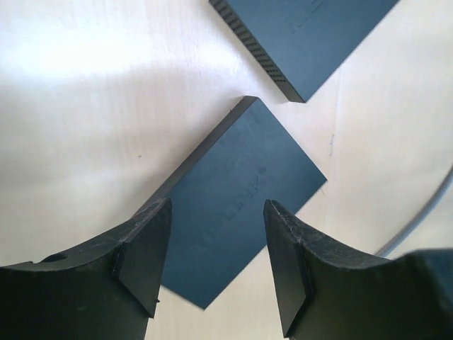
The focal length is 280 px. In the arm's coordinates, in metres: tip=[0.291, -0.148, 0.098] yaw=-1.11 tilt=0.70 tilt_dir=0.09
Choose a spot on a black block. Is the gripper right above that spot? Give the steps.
Black block: at (299, 39)
Where the gripper would land: (197, 178)
Gap right in the image ≈ 0.075 m
Gap up in the image ≈ 0.097 m
Image right, in the arm's axes = (cos(yaw), sin(yaw)) = (cos(-1.11), sin(-1.11)) = (0.445, -0.896)
Image up, in the arm's axes = (-sin(yaw), cos(yaw)) = (0.896, 0.445)
Move = gap right × image right + gap up × image up = 0.075 × (0.445, -0.896) + 0.097 × (0.896, 0.445) = (0.120, -0.024) m
Target = tip + move = (0.291, -0.148) + (0.120, -0.024) = (0.411, -0.172) m
Length of the move = √(0.120² + (-0.024)²) = 0.122 m
Lined up (within 0.02 m)? 0.122 ≥ 0.02, so no
